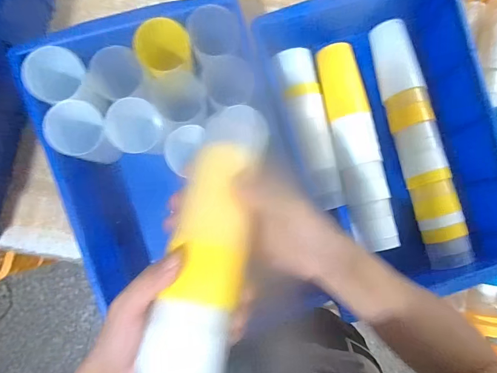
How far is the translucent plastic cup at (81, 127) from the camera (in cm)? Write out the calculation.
Endpoints: (45, 115), (120, 156)
Physical size ≈ 10.9 cm
Apparent size = sqrt((120 - 45)^2 + (156 - 115)^2) = 85 px
Focal length ≈ 360 px
Depth = focal length * physical size / apparent size = 360 * 10.9 / 85 = 46.2 cm
